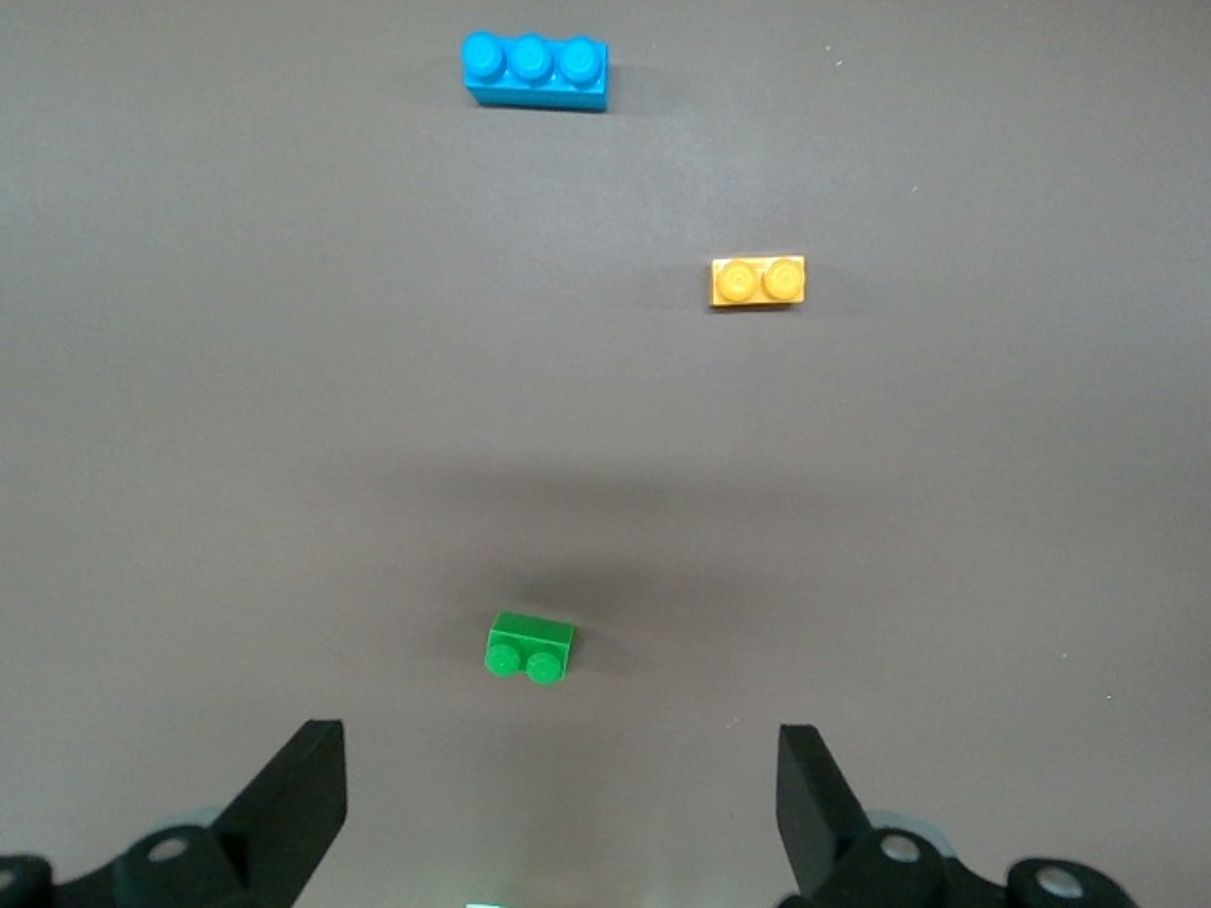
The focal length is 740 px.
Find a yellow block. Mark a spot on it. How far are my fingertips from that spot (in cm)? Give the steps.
Where the fingertips would meet: at (565, 739), depth ≈ 16.4 cm
Yellow block: at (754, 279), depth ≈ 49.0 cm
Ahead = object depth - fingertip depth = 49.0 - 16.4 = 32.6 cm
Right of the fingertips ≈ 10.6 cm
Down from the fingertips ≈ -18.5 cm
Distance = √(ahead² + right² + down²) = √(32.6² + 10.6² + (-18.5)²) = 39.0 cm
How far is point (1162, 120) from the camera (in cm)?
50.2
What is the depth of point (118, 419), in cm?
57.5
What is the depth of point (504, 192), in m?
0.53
